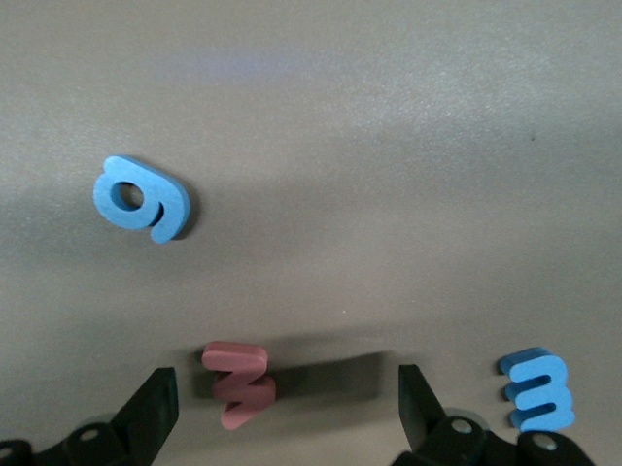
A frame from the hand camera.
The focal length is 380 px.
- required lateral move for the small red foam letter at (247,390): left
